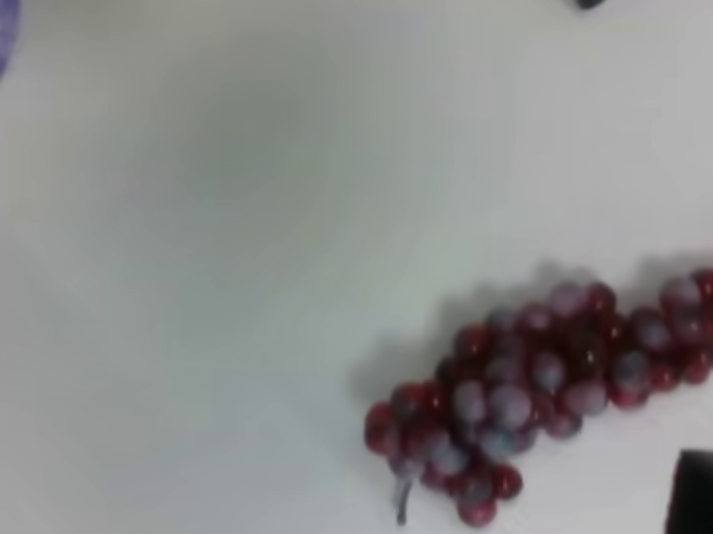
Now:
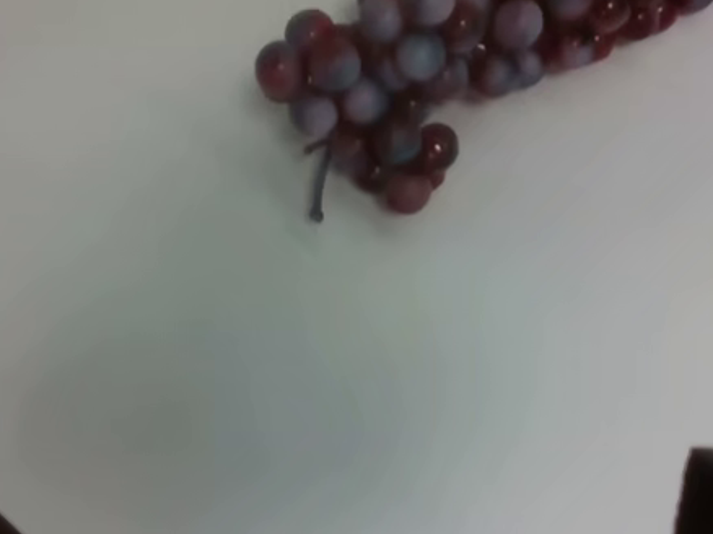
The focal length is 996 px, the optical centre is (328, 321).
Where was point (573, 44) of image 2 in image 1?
[633, 397]
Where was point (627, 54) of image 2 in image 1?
[683, 381]
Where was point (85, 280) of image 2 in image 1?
out of view
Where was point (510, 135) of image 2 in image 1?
[571, 452]
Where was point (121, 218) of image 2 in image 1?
[245, 497]
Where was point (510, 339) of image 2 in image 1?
out of view
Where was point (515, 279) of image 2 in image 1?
out of view
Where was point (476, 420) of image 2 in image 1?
out of view
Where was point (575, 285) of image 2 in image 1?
out of view
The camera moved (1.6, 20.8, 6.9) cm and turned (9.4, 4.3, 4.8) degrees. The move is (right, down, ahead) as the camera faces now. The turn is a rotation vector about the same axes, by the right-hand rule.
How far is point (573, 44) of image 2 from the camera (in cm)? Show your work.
Match in image 1: (633, 397)
Lens distortion: small
Without the rotation = (633, 397) rotated by (-9.4, -4.3, -4.8) degrees = (571, 538)
Parallax in y = 538 - 44 = 494 px
Pixels from centre = 538 - 321 = 217 px
Depth = (focal length · move down - pixels from centre · move ahead) / parallax = (996 · 20.8 - 217 · 6.9) / 494 = (20716.8 - 1497.3) / 494 = 19219.5 / 494 = 38.9 cm
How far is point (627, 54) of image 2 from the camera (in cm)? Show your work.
Match in image 1: (683, 381)
Lens distortion: small
Without the rotation = (683, 381) rotated by (-9.4, -4.3, -4.8) degrees = (618, 517)
Parallax in y = 517 - 54 = 463 px
Pixels from centre = 517 - 321 = 196 px
Depth = (focal length · move down - pixels from centre · move ahead) / parallax = (996 · 20.8 - 196 · 6.9) / 463 = (20716.8 - 1352.4) / 463 = 19364.4 / 463 = 41.8 cm
